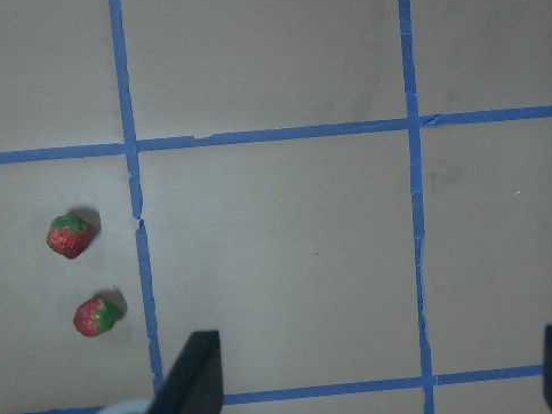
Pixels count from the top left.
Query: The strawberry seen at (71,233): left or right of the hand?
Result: Left
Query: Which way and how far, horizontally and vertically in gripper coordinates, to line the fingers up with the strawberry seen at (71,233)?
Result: 23.3 cm left, 3.9 cm down
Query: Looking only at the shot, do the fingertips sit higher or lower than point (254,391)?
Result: Higher
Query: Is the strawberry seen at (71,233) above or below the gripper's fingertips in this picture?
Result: Above
